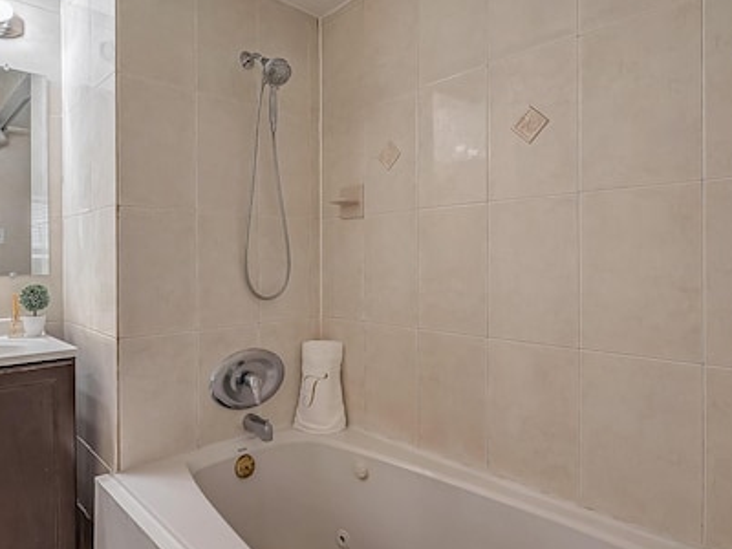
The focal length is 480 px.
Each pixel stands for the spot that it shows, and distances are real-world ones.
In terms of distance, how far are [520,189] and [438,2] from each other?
0.69m

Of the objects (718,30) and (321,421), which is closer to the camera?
(718,30)

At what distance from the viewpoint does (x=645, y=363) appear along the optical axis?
1210mm

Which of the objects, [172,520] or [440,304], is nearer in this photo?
[172,520]

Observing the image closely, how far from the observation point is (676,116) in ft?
3.71

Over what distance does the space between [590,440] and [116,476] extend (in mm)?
1323

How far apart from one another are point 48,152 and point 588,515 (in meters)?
2.15

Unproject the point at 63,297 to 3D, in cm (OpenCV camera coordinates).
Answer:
(-120, 9, 180)

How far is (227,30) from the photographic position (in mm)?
1643

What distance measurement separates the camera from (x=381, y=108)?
1.72 meters

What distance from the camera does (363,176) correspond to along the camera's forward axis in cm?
180

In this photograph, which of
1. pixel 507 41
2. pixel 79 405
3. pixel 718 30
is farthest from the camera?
pixel 79 405

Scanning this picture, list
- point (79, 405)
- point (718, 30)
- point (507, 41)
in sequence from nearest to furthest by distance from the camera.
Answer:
1. point (718, 30)
2. point (507, 41)
3. point (79, 405)

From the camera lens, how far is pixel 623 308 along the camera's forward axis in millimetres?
1231

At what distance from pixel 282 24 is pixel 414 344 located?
1317 mm

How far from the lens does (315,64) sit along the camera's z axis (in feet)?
6.34

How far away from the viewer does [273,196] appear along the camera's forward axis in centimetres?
182

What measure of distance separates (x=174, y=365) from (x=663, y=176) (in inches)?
57.3

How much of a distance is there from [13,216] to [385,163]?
1.41 meters

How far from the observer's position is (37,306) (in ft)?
5.43

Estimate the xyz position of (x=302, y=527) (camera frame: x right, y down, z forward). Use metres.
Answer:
(-0.23, 0.86, 1.71)

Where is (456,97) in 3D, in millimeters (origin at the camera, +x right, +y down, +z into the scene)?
(273, -551, 1500)

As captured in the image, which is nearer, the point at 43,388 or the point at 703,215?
the point at 703,215
